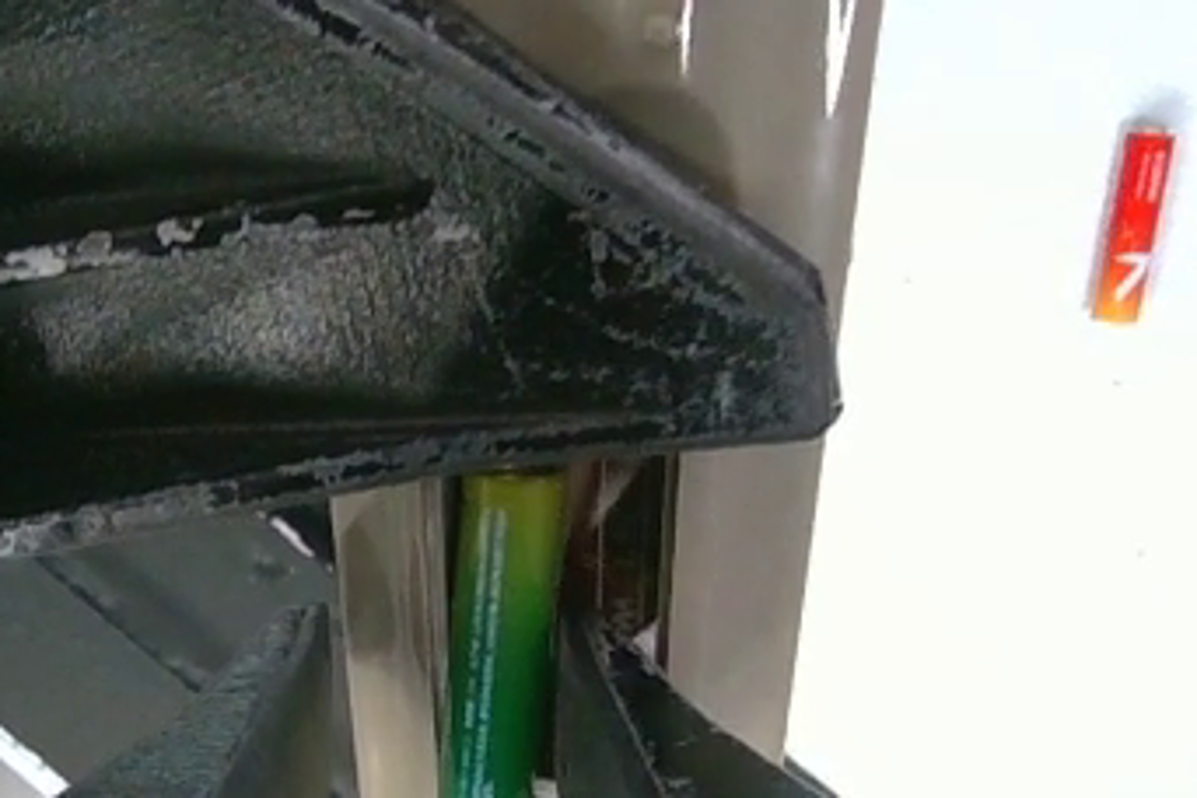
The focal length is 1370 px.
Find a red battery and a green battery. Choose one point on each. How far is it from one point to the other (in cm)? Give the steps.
Red battery: pixel (1132, 225), depth ~ 30.9 cm
Green battery: pixel (512, 512), depth ~ 12.8 cm
Difference across the image ~ 16.1 cm
Depth difference = 30.9 - 12.8 = 18.1 cm
Total distance = sqrt(difference across the image**2 + depth difference**2) = sqrt(16.1**2 + 18.1**2) = 24.2 cm
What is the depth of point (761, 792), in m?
0.09
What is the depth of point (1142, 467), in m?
0.33
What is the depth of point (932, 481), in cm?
34.4
